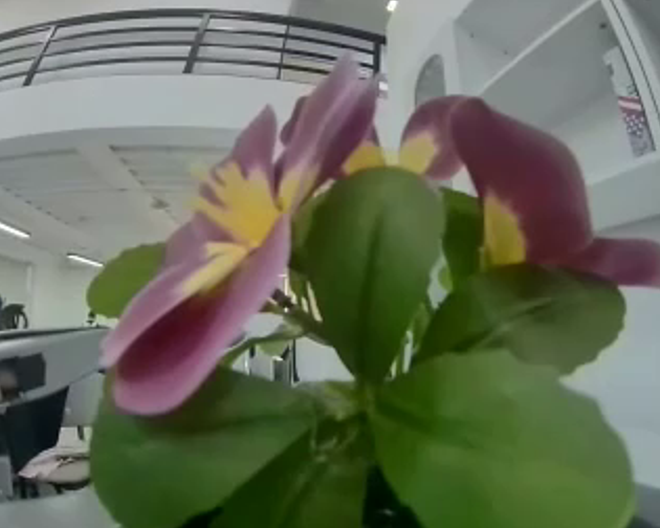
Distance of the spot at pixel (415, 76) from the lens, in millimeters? approx. 947mm
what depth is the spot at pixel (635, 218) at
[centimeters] approx. 44.6cm
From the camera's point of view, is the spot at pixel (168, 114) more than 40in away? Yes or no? yes
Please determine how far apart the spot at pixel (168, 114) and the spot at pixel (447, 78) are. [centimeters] approx. 200.7cm
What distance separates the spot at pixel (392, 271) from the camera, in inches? approx. 2.8in
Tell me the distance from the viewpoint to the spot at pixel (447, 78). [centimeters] approx. 76.1cm
